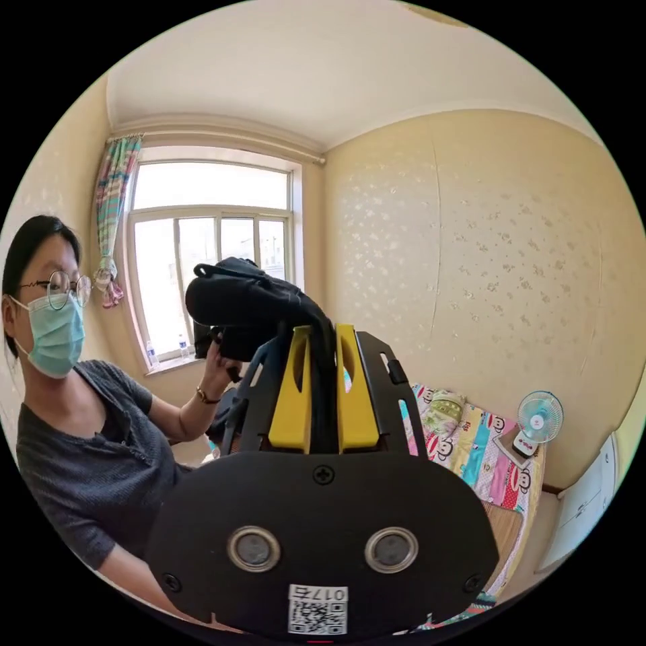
Checking: how far is the surface at (442, 207) from my camera right now? No need to be exact.
=> 4 ft
Estimate how far from the lens the surface at (405, 280) is. No need to be exact.
=> 6 ft
how far away is the surface at (323, 184) from the camera in this shot
No need to be exact.
=> 7 ft
